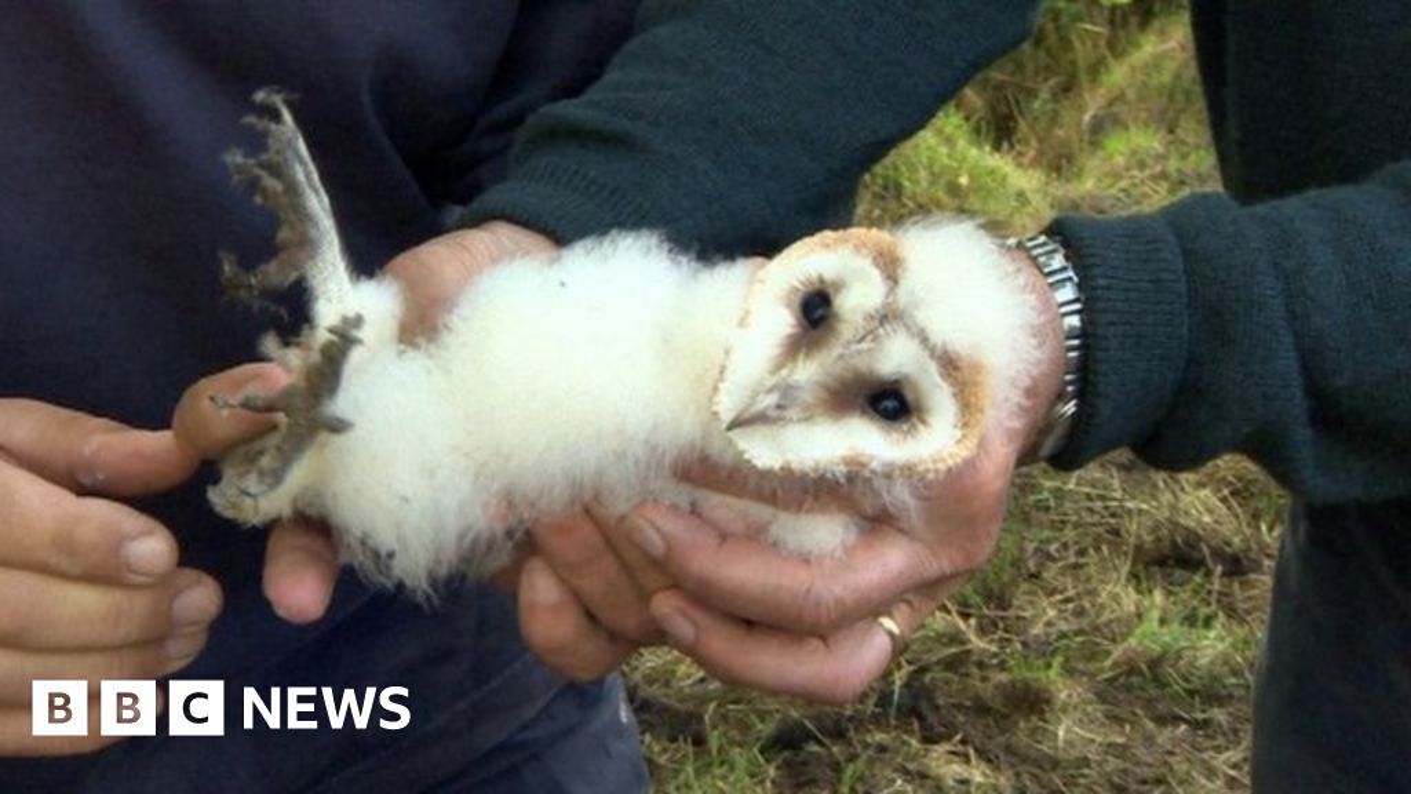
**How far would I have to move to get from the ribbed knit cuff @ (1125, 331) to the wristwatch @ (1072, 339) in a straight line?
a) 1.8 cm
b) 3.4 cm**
a)

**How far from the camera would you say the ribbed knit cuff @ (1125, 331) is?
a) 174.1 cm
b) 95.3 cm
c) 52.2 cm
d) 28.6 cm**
b)

